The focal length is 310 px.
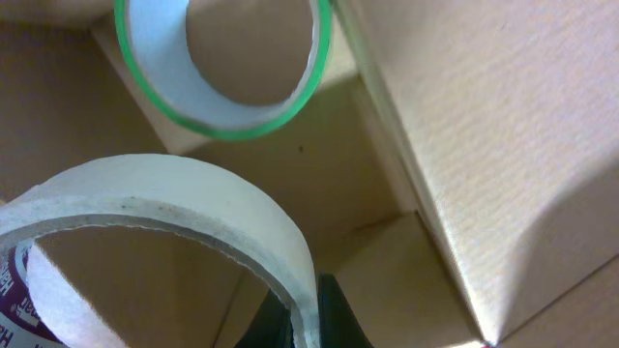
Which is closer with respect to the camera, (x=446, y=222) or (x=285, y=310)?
(x=285, y=310)

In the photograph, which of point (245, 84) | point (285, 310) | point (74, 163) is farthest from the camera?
point (245, 84)

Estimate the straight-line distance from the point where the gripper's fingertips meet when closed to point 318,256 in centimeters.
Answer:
12.0

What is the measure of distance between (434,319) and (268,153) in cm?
12.8

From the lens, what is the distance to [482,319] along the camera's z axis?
0.11 m

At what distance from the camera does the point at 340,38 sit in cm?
17.0

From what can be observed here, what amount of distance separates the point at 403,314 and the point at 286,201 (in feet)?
0.34

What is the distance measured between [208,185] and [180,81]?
110mm

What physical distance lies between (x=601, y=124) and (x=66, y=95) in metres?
0.22

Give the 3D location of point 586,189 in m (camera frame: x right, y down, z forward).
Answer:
(0.095, 0.006, 0.106)

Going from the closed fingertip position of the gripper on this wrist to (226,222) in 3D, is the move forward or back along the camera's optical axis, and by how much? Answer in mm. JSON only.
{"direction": "back", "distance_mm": 31}

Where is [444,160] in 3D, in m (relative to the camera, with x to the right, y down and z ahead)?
(0.040, -0.004, 0.092)

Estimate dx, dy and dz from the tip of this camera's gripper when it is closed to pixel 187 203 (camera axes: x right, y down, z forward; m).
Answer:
(-0.024, -0.029, -0.032)

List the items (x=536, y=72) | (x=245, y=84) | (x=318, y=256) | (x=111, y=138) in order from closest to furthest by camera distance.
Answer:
(x=536, y=72), (x=111, y=138), (x=245, y=84), (x=318, y=256)

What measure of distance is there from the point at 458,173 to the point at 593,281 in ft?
0.24

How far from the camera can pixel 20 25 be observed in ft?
0.46

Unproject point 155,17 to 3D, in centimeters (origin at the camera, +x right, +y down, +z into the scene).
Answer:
(-7.1, -7.2, 14.5)

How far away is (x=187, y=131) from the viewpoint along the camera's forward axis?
7.91 inches

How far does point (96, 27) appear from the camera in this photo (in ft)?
0.60

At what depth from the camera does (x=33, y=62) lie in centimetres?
13.9

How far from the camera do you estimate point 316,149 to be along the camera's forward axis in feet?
0.64

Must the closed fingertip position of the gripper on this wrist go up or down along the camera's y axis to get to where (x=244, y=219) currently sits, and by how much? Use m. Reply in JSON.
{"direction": "up", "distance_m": 0.025}

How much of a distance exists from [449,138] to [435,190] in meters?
0.02

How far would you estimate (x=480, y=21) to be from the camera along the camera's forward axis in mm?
86

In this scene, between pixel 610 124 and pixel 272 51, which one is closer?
pixel 610 124

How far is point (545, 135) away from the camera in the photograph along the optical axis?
98mm

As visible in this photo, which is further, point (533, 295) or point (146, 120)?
point (146, 120)
